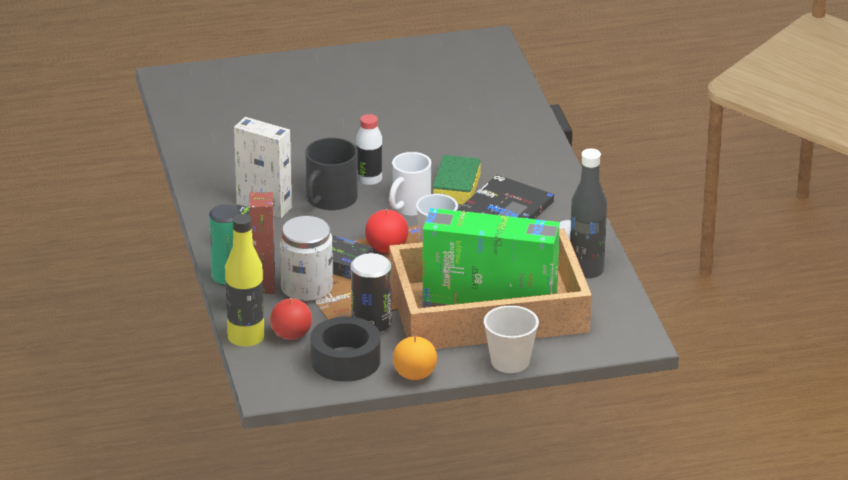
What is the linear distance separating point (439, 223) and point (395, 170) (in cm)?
31.5

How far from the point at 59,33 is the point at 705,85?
1543 mm

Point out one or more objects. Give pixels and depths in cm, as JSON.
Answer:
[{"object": "box", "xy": [264, 236], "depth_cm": 514.0}, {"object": "can", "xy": [371, 290], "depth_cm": 505.2}]

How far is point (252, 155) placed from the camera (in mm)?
5352

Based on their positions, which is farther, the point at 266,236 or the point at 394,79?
the point at 394,79

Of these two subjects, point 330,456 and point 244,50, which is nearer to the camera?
point 330,456

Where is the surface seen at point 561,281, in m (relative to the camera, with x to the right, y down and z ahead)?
(0.232, 0.070, 5.231)

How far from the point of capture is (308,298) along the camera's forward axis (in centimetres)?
517.5

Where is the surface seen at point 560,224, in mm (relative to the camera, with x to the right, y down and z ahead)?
(233, -26, 5287)

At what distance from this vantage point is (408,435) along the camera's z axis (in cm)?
612.2

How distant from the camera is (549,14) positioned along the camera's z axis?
749.8cm

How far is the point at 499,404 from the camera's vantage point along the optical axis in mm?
6207

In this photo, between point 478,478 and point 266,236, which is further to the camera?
point 478,478

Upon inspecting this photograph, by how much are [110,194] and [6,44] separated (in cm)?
71.4

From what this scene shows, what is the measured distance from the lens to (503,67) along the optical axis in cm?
582.1

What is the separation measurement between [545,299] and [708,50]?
241.0 cm

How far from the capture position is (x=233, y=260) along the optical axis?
500.4cm

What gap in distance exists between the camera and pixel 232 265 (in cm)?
500.6
